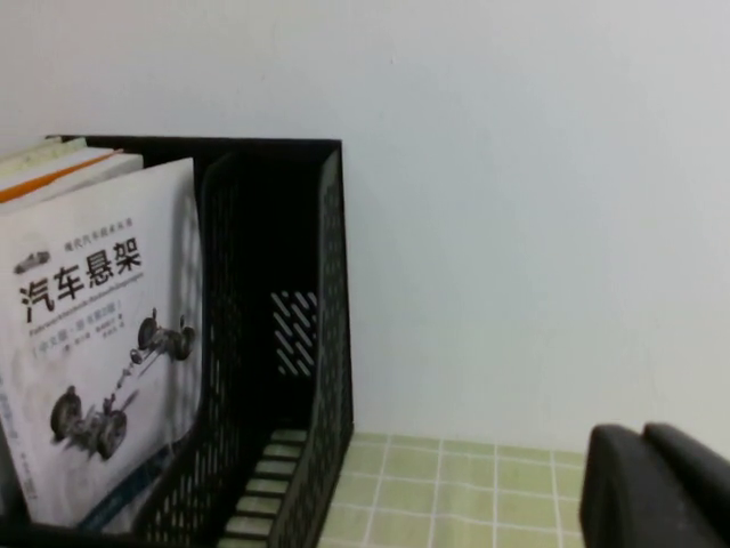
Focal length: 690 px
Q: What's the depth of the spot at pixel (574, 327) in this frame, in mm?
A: 552 millimeters
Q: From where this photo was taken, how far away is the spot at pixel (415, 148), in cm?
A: 51.7 centimeters
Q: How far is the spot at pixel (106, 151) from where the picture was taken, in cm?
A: 54.3 centimeters
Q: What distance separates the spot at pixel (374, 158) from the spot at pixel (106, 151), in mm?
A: 210 millimeters
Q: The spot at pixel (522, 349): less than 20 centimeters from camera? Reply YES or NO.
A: NO
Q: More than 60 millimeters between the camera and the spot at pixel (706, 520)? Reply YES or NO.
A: YES
